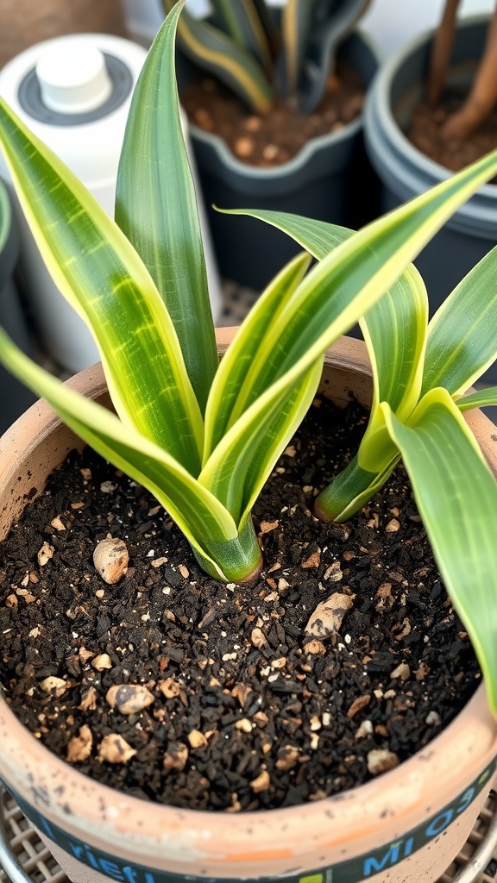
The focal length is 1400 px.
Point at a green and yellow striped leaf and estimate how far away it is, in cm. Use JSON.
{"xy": [243, 355], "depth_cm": 57.7}
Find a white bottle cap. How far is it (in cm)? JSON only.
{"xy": [73, 78], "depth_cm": 78.4}
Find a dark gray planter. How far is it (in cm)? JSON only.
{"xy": [286, 188], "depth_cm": 85.8}
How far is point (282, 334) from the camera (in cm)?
56.8
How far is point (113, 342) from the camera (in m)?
0.579
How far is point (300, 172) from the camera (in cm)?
85.4
